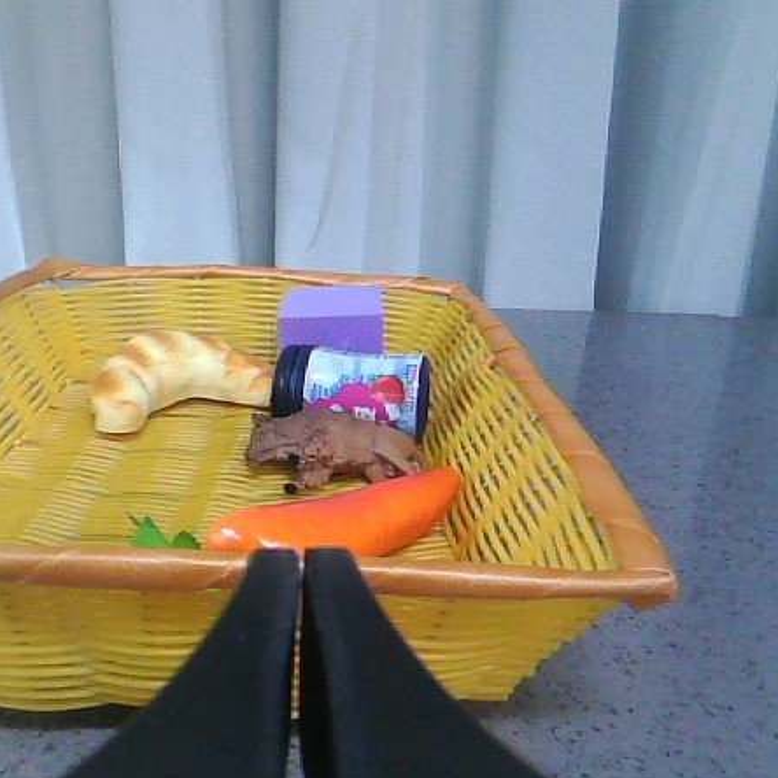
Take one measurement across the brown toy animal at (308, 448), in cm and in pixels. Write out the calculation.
Real size ≈ 7.7 cm
Endpoints: (248, 456), (408, 435)
Size in pixels = sqrt((408 - 248)^2 + (456 - 435)^2) = 161 px
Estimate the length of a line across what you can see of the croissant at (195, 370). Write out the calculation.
Real size ≈ 10.0 cm
Endpoints: (92, 391), (260, 358)
Size in pixels = sqrt((260 - 92)^2 + (391 - 358)^2) = 171 px
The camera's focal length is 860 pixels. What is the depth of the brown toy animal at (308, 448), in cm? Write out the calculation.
Depth = focal length * real size / size in pixels = 860 * 7.7 / 161 = 41.1 cm
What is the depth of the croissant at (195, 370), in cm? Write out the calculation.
Depth = focal length * real size / size in pixels = 860 * 10.0 / 171 = 50.3 cm
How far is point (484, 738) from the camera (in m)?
0.07
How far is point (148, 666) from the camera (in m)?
0.24
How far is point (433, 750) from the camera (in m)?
0.07
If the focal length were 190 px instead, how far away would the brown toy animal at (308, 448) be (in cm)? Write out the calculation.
Depth = focal length * real size / size in pixels = 190 * 7.7 / 161 = 9.1 cm
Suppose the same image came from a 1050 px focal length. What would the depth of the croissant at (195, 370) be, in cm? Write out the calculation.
Depth = focal length * real size / size in pixels = 1050 * 10.0 / 171 = 61.4 cm
